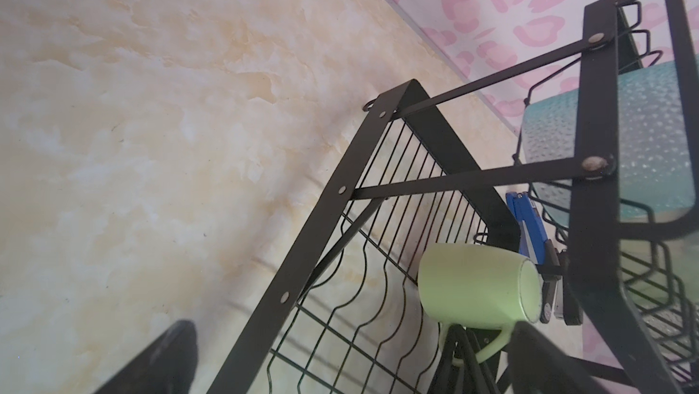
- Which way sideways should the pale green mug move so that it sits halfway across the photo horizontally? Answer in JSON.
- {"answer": "left"}
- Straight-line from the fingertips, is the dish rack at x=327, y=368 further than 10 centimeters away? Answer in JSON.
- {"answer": true}
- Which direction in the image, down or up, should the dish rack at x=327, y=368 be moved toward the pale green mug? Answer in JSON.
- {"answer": "up"}
